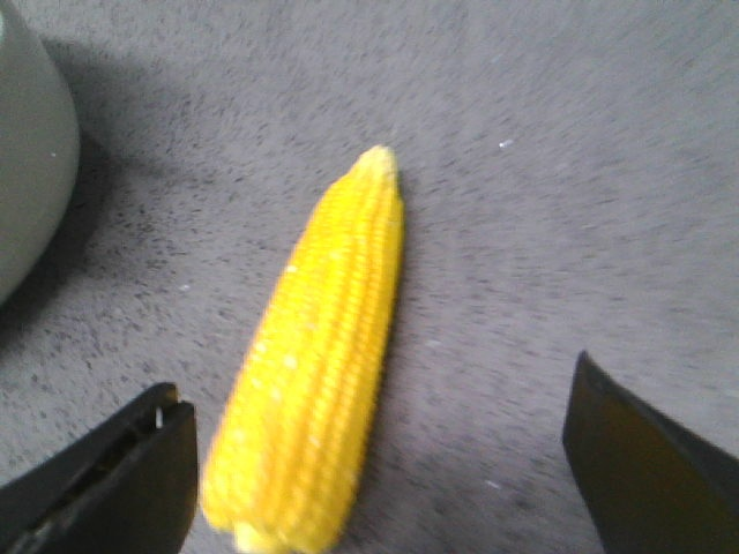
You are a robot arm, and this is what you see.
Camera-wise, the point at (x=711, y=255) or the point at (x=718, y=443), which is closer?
The point at (x=718, y=443).
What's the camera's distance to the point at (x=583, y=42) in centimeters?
Approx. 36.0 cm.
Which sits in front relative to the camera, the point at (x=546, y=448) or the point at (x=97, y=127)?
The point at (x=546, y=448).
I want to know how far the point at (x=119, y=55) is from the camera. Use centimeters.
Approx. 37.6 cm.
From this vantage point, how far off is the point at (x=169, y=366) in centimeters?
Approx. 25.5 cm.
